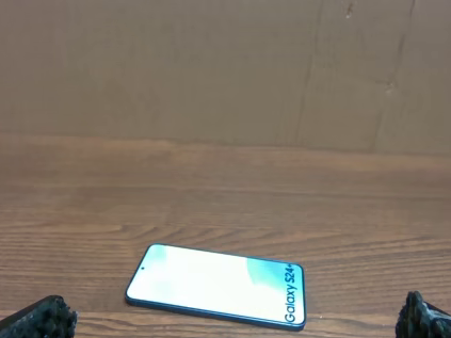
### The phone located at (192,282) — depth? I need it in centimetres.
The phone located at (192,282) sits about 31.8 centimetres away.

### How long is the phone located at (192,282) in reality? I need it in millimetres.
It measures roughly 157 millimetres.

